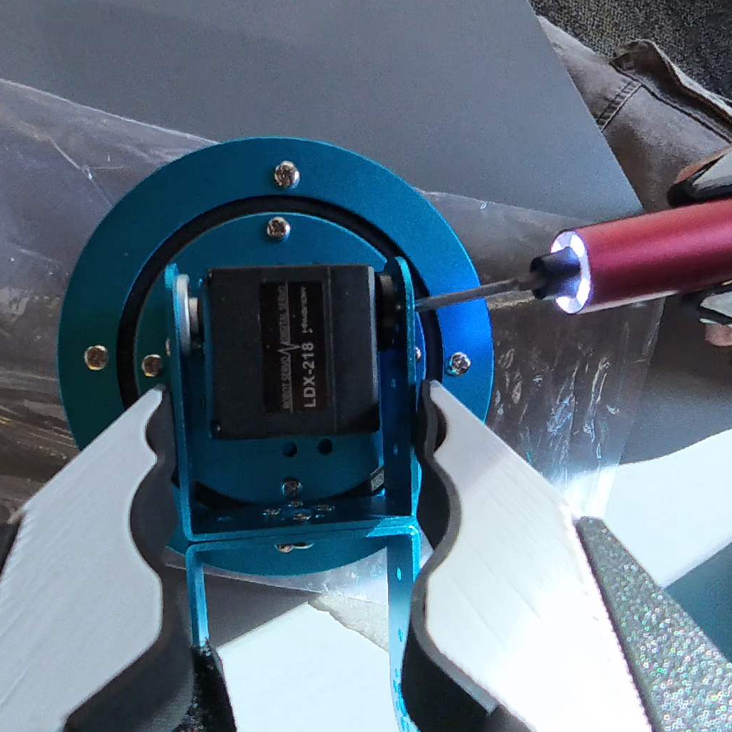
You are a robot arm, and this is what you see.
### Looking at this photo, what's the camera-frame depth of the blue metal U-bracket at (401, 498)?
13.6 cm.

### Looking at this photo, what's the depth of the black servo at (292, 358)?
13.1 cm.

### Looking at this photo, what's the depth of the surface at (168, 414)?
11.8 cm.

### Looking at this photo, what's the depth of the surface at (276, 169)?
15.8 cm.

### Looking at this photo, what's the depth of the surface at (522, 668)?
6.7 cm.

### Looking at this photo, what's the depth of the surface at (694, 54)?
119.8 cm.

